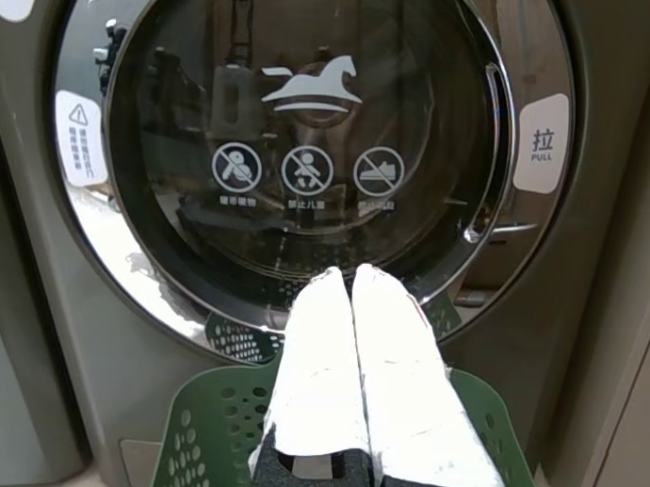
| the white pull label at (545, 115) max extent | 9.3 cm |
| the white pull label at (545, 115) est. width | 4.9 cm |
| the green laundry basket at (219, 407) depth (from camera) | 76.3 cm |
